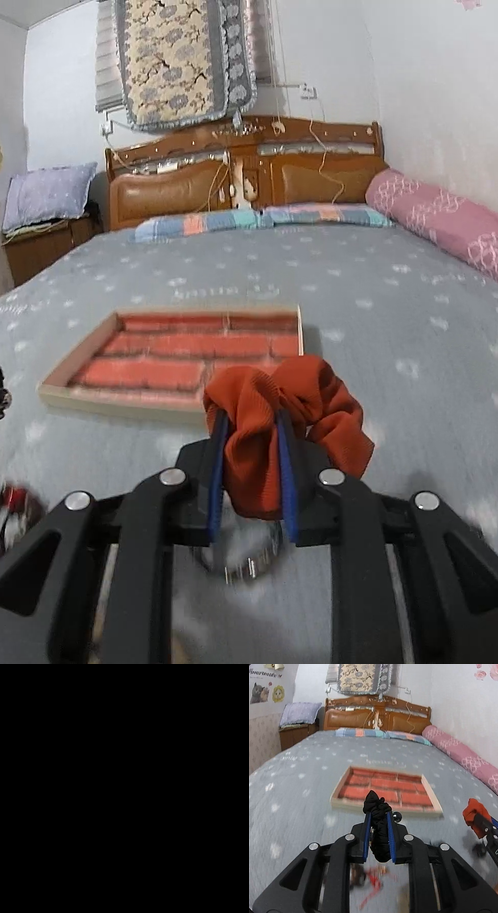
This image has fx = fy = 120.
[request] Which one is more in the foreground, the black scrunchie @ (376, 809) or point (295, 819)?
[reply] The black scrunchie @ (376, 809)
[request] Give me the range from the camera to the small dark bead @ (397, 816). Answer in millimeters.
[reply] 131 millimetres
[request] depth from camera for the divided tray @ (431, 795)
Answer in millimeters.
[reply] 400 millimetres
